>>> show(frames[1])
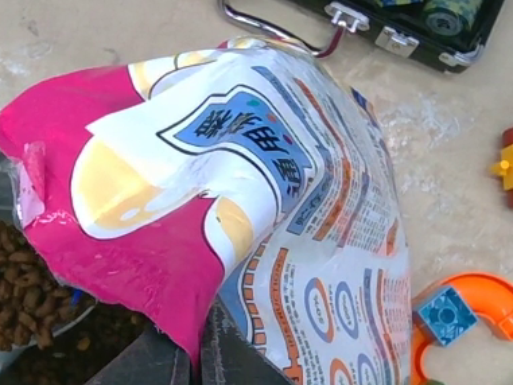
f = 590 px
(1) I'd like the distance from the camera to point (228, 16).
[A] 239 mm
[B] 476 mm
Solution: [B] 476 mm
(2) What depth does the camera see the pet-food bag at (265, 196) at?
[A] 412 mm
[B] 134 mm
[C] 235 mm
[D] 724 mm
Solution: [B] 134 mm
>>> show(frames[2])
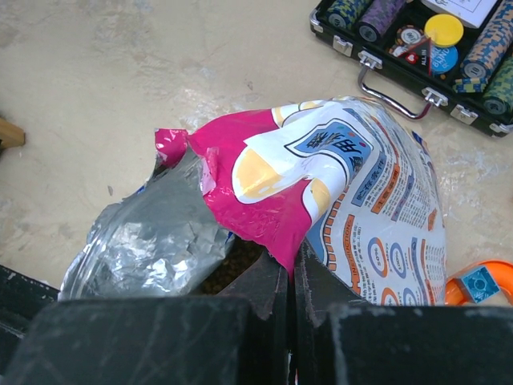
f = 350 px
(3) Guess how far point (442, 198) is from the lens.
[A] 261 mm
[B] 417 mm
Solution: [B] 417 mm
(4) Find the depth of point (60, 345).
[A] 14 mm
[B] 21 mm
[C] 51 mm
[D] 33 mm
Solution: [D] 33 mm
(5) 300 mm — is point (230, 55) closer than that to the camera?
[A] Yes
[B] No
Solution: [B] No
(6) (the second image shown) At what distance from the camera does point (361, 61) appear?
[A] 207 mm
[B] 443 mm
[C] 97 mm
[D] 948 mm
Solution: [B] 443 mm
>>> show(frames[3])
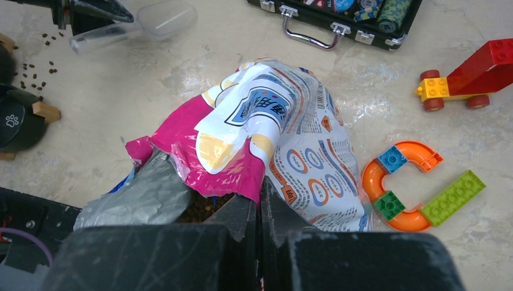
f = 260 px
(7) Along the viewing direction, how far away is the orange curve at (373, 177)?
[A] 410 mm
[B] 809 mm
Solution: [A] 410 mm
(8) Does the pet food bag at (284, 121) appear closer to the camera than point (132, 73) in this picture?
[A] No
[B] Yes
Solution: [B] Yes
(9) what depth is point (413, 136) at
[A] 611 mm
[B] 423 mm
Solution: [B] 423 mm
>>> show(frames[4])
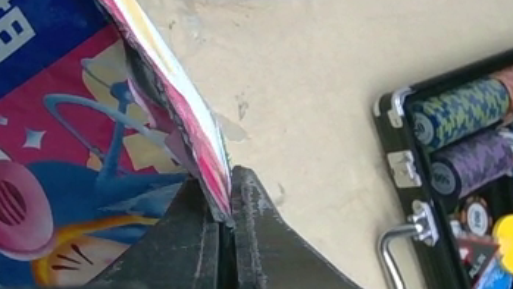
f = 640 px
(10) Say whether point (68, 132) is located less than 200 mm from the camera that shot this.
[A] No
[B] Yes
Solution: [B] Yes
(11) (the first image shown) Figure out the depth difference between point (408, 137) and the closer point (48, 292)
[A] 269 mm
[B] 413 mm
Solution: [A] 269 mm
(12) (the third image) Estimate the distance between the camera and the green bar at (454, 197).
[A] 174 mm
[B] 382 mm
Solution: [B] 382 mm
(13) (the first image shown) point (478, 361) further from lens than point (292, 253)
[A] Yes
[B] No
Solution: [A] Yes
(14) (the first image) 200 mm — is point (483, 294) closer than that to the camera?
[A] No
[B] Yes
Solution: [A] No
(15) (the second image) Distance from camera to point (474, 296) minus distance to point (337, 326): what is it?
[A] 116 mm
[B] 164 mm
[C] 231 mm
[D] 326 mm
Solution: [D] 326 mm
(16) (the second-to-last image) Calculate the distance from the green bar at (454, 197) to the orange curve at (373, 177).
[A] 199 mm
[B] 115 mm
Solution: [B] 115 mm
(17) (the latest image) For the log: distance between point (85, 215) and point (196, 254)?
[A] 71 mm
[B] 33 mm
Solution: [A] 71 mm
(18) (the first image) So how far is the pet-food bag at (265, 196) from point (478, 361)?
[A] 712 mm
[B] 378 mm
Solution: [B] 378 mm
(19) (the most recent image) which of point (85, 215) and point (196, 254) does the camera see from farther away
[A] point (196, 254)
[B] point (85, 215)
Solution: [B] point (85, 215)
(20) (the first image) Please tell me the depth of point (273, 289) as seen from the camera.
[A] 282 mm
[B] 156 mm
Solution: [B] 156 mm
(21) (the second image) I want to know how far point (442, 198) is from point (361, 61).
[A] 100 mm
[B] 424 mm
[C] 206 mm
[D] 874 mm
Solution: [C] 206 mm
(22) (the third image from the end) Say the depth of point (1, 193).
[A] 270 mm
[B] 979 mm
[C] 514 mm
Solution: [C] 514 mm
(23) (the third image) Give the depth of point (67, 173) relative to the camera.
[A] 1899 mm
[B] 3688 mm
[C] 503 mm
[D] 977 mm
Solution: [C] 503 mm
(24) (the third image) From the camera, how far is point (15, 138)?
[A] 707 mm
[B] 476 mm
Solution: [B] 476 mm
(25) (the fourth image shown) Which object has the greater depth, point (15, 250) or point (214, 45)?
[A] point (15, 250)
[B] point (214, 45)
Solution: [B] point (214, 45)
